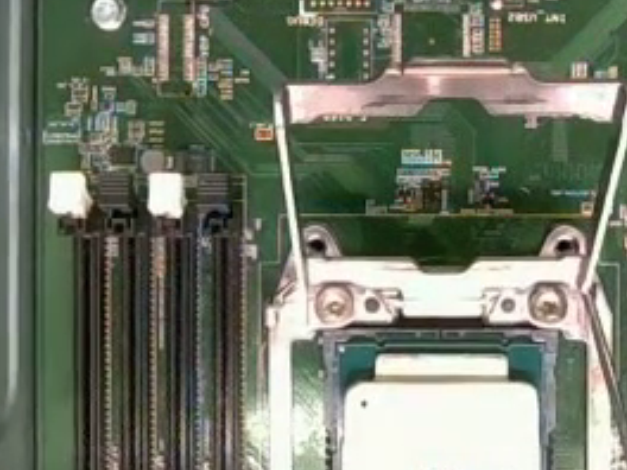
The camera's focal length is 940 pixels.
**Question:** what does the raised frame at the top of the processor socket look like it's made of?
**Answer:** It looks like shiny metal.

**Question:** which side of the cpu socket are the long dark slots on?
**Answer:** Left of the socket

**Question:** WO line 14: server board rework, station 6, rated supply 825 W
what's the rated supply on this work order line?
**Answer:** The rated supply is 825 W.

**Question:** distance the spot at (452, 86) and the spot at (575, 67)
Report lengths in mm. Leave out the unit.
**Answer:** 28

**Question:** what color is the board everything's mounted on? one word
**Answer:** Green

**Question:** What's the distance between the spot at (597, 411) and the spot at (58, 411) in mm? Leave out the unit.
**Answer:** 120

